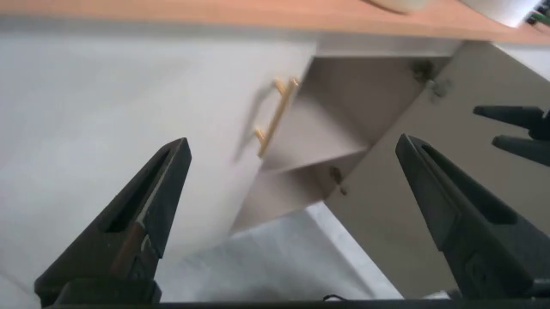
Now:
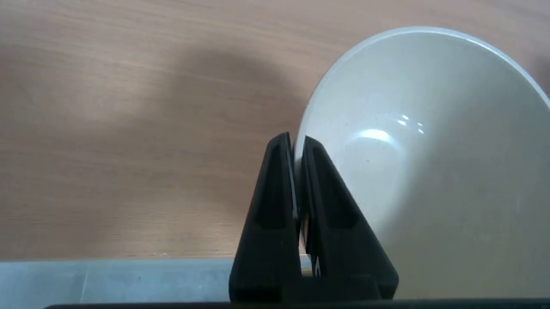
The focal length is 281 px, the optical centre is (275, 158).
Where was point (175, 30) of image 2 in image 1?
out of view
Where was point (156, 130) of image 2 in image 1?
out of view
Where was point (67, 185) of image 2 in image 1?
out of view
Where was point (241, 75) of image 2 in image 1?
out of view
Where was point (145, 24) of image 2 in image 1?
out of view
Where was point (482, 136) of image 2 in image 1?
out of view
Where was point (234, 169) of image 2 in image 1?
out of view
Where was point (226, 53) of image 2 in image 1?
out of view
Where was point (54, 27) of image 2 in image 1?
out of view
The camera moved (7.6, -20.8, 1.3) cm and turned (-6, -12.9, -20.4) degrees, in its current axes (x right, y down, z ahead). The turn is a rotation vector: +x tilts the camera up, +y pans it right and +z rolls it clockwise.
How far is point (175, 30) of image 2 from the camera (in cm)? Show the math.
Match in image 1: out of view, so can't triangulate
Depth by eye ≈ 24.5 cm
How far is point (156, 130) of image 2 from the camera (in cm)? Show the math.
Match in image 1: out of view, so can't triangulate
Depth by eye ≈ 21.0 cm
